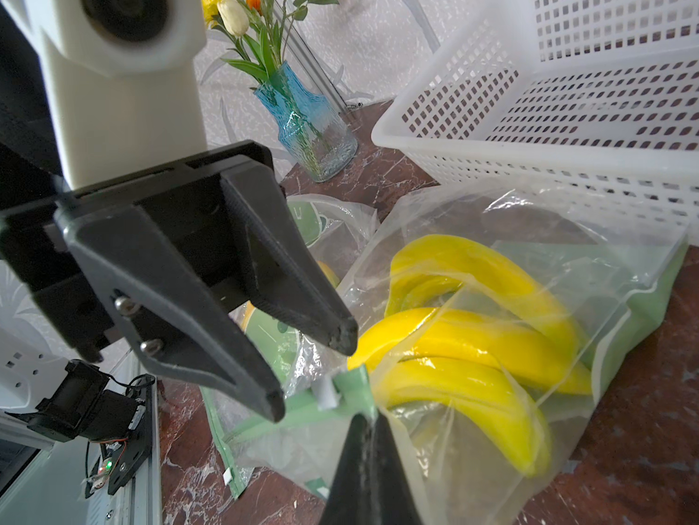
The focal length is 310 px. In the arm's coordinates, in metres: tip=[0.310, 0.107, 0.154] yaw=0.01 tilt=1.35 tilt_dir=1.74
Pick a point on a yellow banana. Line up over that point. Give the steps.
Yellow banana: at (471, 388)
Where the gripper would land: (518, 519)
Error right in the image ≈ 0.010 m (measured parallel to the ground, though from here the point appears left of the landing spot)
Error up in the image ≈ 0.041 m
Image right, in the arm's axes = (cos(yaw), sin(yaw)) = (cos(0.01), sin(0.01)) = (1.000, 0.010)
Image up, in the arm's axes = (-sin(yaw), cos(yaw)) = (-0.010, 1.000)
Move = error right × image right + error up × image up = 0.010 × (1.000, 0.010) + 0.041 × (-0.010, 1.000) = (0.010, 0.041) m
New position = tip + move = (0.310, 0.107) + (0.010, 0.041) = (0.320, 0.148) m
Length of the move = √(0.010² + 0.041²) = 0.042 m
Lined up to begin with (within 0.02 m)? 0.042 ≥ 0.02, so no
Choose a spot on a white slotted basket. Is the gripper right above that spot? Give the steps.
White slotted basket: at (636, 83)
Where the gripper would land: (518, 519)
Error right in the image ≈ 0.215 m
Error up in the image ≈ 0.290 m
Image right, in the arm's axes = (cos(yaw), sin(yaw)) = (cos(0.01), sin(0.01)) = (1.000, 0.010)
Image up, in the arm's axes = (-sin(yaw), cos(yaw)) = (-0.010, 1.000)
Move = error right × image right + error up × image up = 0.215 × (1.000, 0.010) + 0.290 × (-0.010, 1.000) = (0.212, 0.292) m
New position = tip + move = (0.310, 0.107) + (0.212, 0.292) = (0.522, 0.399) m
Length of the move = √(0.212² + 0.292²) = 0.361 m
Lined up (within 0.02 m)? 0.361 ≥ 0.02, so no
